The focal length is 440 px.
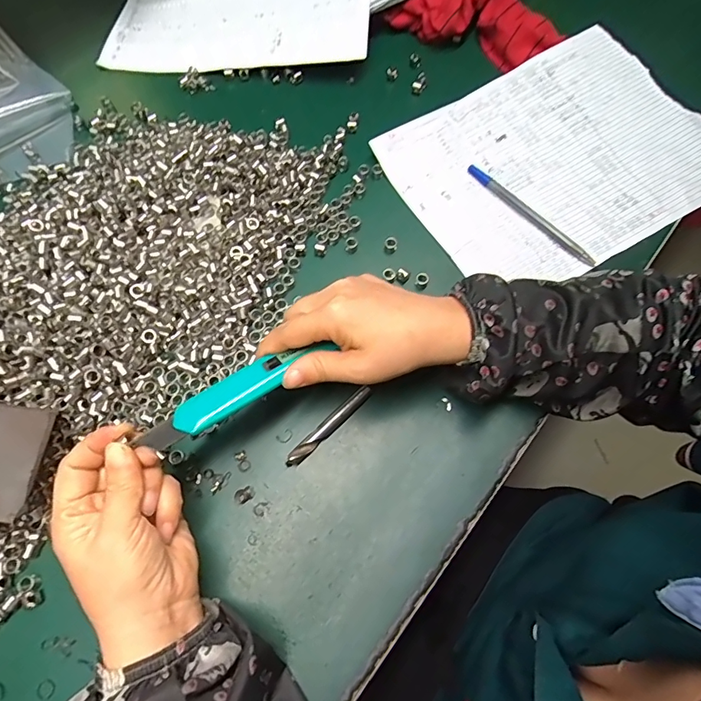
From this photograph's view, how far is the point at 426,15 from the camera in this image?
0.47 m

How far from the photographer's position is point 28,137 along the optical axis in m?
0.45

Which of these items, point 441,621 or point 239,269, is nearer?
point 239,269

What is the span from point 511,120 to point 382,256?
0.20 meters

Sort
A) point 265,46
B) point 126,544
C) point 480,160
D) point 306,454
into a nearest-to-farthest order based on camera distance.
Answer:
point 126,544 → point 306,454 → point 480,160 → point 265,46

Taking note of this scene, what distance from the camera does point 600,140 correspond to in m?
0.41

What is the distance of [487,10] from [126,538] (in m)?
0.59

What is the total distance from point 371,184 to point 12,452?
1.130ft

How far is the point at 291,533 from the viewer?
0.987 feet

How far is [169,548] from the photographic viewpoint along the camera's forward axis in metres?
0.26

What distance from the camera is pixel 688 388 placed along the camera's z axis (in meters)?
0.26

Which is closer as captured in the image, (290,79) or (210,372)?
(210,372)

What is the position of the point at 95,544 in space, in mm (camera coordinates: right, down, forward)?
(-132, 101, 230)

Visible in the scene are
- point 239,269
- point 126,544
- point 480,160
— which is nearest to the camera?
point 126,544

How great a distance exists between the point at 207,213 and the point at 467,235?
0.748 feet

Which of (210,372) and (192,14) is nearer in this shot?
(210,372)

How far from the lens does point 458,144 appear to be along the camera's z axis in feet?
1.38

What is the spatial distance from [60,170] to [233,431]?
0.31 m

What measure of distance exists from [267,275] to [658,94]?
40.5cm

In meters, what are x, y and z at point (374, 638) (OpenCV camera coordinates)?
(0.015, 0.179, 0.276)

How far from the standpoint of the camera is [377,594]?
28.6 cm

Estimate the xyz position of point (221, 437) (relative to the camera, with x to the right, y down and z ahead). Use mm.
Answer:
(-95, 64, 326)

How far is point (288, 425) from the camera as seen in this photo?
1.073ft
